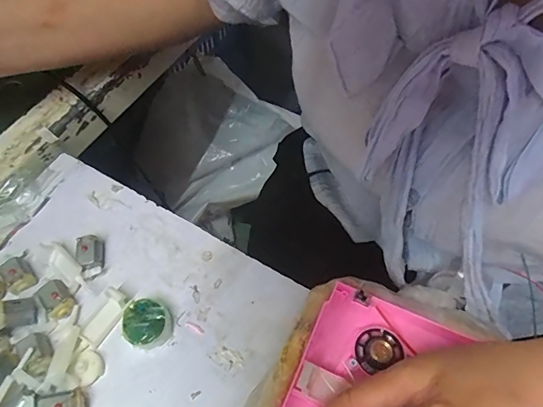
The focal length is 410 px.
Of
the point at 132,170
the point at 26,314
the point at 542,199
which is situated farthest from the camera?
the point at 132,170

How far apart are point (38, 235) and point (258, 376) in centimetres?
21.6

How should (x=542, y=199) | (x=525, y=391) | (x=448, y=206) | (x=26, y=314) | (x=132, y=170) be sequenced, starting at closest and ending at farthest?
(x=525, y=391), (x=542, y=199), (x=448, y=206), (x=26, y=314), (x=132, y=170)

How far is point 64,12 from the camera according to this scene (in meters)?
0.329

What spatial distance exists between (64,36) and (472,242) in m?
0.343

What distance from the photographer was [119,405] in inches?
10.61

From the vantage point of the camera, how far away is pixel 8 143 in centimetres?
37.2

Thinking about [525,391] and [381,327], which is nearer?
[525,391]

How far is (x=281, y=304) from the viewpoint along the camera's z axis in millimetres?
304

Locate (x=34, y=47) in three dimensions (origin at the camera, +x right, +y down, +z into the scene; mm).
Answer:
(-193, -127, 321)

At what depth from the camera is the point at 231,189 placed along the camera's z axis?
0.945 metres

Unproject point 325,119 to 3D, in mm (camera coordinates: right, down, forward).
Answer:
(37, -58, 291)

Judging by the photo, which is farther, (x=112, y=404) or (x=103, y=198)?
(x=103, y=198)

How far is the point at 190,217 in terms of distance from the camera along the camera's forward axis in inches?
36.95

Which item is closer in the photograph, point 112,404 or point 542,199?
point 542,199

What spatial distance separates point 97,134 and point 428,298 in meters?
0.355

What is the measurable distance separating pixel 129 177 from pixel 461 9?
28.16 inches

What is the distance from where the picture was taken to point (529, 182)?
21.7cm

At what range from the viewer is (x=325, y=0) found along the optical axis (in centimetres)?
23.7

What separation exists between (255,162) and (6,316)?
701 millimetres

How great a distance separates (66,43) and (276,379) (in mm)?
314

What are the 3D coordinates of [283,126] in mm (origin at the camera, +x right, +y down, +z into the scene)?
(24, -166, 893)

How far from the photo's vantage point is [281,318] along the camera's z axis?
0.979 ft
